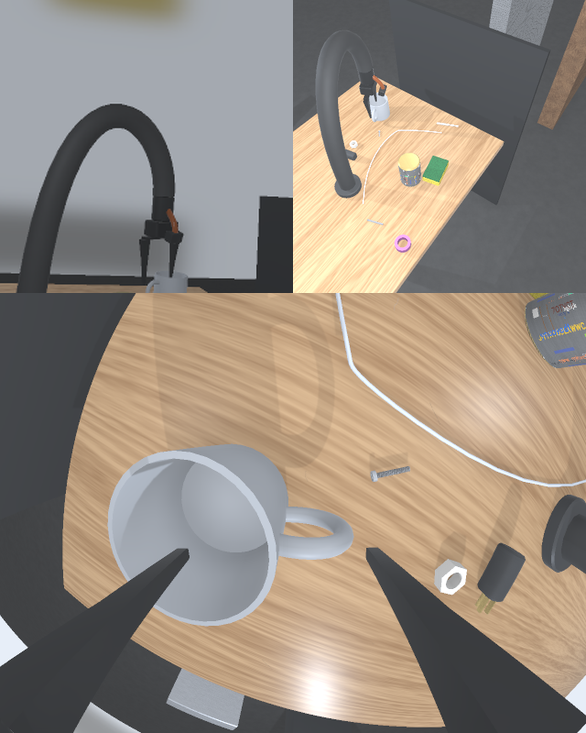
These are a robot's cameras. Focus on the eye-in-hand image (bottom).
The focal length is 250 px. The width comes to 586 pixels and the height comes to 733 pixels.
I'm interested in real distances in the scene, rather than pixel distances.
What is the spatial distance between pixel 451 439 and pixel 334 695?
29.3 centimetres

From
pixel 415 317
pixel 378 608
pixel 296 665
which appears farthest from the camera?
pixel 296 665

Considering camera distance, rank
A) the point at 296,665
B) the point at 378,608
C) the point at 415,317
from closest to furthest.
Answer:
the point at 415,317, the point at 378,608, the point at 296,665

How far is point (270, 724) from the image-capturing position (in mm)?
1657

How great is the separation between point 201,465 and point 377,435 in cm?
12.3

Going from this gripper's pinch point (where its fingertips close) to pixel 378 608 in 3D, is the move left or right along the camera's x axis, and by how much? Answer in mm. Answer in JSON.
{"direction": "right", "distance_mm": 83}

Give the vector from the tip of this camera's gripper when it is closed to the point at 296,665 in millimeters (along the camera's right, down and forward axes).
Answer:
(12, 136, 107)

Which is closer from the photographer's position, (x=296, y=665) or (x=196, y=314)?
(x=196, y=314)

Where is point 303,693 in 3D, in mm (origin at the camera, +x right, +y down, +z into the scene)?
(12, 210, 239)

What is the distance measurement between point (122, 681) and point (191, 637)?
8.621 ft

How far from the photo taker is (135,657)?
1.479 metres

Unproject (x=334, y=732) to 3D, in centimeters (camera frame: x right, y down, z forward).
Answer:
(30.3, 163.2, 133.8)

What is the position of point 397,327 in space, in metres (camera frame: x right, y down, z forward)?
(0.074, -0.132, 0.133)

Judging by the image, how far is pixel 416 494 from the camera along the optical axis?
0.551ft

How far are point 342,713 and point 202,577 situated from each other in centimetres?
28.2

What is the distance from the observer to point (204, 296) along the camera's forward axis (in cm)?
12.9

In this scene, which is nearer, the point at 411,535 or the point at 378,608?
the point at 411,535

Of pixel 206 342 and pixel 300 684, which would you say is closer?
pixel 206 342

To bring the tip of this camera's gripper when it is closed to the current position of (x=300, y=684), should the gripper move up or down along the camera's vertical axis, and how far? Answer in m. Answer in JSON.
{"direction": "down", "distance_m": 0.170}

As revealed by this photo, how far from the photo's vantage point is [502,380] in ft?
0.443

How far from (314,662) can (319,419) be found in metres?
0.221

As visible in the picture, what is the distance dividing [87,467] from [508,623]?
490 millimetres

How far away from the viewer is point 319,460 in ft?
0.539

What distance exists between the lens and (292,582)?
0.631 ft

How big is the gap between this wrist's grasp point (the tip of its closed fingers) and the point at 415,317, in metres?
0.191

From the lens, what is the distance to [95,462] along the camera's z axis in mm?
169

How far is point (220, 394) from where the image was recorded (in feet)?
0.502
